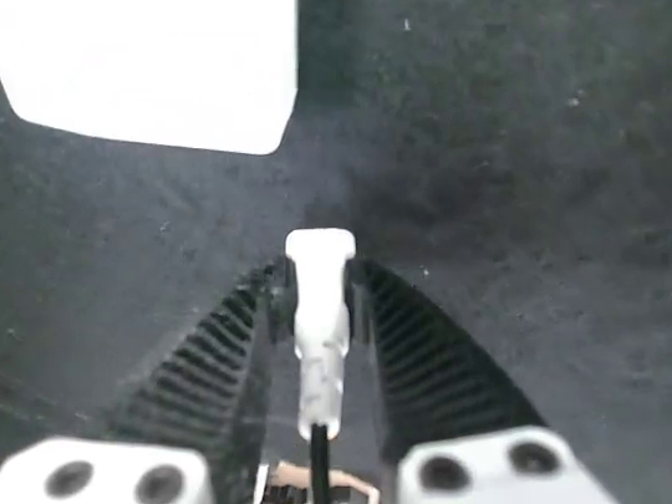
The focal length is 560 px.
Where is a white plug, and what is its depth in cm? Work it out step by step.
Position in the image: (319, 252)
Opposite edges: (320, 229), (320, 424)
Size in pixels = 424 - 229 = 195 px
True size ≈ 4.3 cm
Depth = focal length × true size / size in pixels = 560 × 4.3 / 195 = 12.3 cm
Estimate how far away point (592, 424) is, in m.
0.18
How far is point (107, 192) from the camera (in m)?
0.14
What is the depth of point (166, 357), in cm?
9.5
